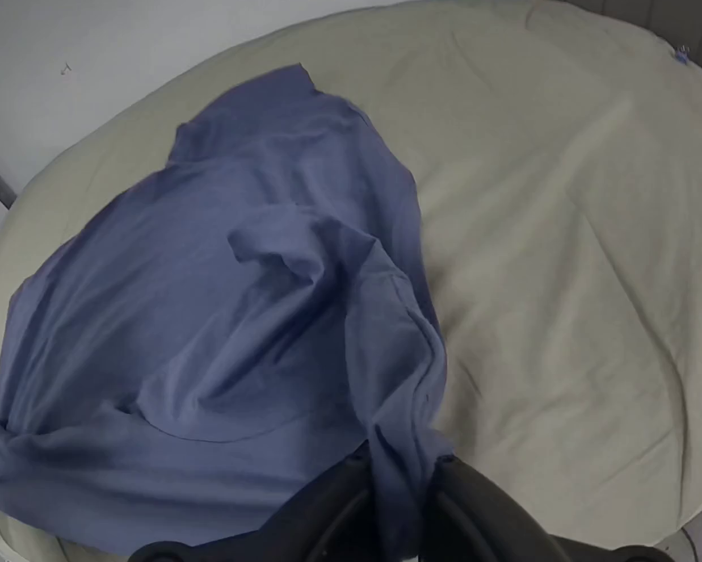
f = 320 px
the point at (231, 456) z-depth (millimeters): 162
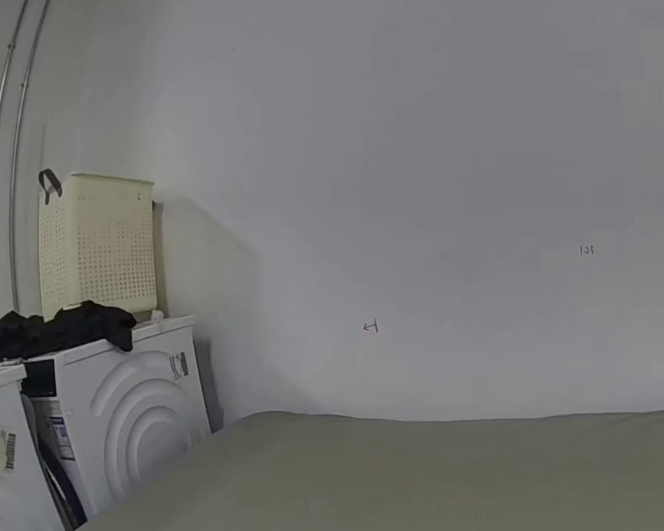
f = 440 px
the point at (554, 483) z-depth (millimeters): 644
